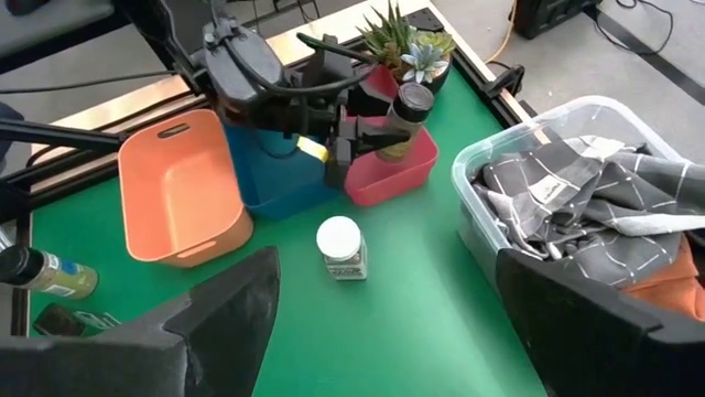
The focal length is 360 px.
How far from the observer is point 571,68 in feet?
5.653

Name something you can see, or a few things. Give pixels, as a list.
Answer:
- red tray [391, 170]

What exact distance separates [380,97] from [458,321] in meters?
0.284

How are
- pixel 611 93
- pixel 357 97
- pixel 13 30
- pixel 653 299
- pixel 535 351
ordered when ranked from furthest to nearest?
1. pixel 611 93
2. pixel 13 30
3. pixel 357 97
4. pixel 653 299
5. pixel 535 351

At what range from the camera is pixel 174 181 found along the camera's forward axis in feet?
1.814

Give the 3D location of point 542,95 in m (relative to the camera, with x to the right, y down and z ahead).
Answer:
(0.874, -0.496, 1.668)

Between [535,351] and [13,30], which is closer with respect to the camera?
[535,351]

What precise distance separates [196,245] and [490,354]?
1.186 ft

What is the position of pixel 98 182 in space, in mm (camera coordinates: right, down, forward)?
(-422, -30, 579)

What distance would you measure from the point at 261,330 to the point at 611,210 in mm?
327

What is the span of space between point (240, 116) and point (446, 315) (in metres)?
0.327

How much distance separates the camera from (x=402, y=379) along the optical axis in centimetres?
40.1

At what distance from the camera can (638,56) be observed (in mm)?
1714

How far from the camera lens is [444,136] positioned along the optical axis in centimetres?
54.0

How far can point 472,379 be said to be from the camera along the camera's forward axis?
0.393m

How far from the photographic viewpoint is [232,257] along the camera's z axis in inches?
19.43

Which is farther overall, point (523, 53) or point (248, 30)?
point (523, 53)

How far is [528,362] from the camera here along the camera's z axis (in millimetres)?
394
